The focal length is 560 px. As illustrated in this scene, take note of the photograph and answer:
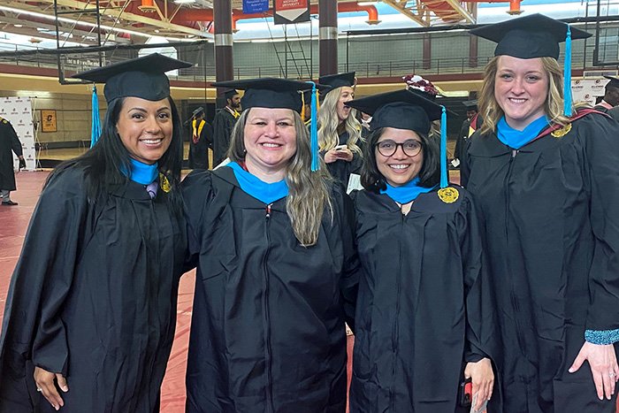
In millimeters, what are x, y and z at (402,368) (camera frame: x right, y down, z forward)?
(327, 567, 1973)

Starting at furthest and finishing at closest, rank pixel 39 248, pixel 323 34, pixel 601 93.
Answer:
pixel 601 93 > pixel 323 34 > pixel 39 248

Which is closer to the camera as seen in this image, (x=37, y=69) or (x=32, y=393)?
(x=32, y=393)

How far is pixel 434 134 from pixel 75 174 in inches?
52.2

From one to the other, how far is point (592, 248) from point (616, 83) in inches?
171

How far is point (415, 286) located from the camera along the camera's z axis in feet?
6.37

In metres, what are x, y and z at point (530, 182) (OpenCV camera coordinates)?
(0.76, -0.08, 1.94)

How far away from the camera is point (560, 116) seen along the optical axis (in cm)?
195

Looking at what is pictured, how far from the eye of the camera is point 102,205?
6.19 ft

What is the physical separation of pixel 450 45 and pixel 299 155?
23276 mm

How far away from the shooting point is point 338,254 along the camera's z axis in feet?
6.78

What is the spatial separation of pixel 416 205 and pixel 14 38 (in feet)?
75.6

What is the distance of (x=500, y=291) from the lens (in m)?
2.03

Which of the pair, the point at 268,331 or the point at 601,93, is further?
the point at 601,93

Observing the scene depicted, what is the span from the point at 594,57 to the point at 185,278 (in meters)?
5.48

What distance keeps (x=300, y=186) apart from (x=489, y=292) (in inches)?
30.1

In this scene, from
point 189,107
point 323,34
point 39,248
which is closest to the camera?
point 39,248

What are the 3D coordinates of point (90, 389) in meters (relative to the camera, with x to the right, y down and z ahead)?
(-0.74, 0.62, 1.90)

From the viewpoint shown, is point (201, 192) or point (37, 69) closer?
point (201, 192)

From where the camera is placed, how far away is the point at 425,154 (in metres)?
2.08

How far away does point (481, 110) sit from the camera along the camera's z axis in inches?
86.1

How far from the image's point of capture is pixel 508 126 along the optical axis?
206cm

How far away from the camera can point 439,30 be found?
601cm
